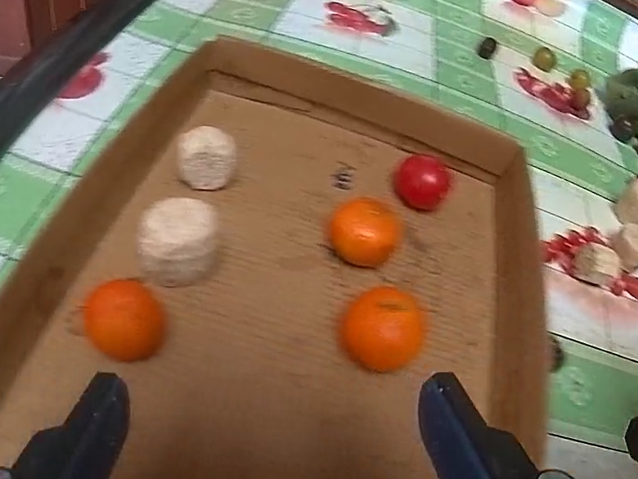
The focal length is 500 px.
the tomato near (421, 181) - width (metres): 0.03
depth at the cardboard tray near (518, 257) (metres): 0.23
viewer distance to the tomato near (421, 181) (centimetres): 25
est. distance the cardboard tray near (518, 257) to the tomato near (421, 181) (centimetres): 6
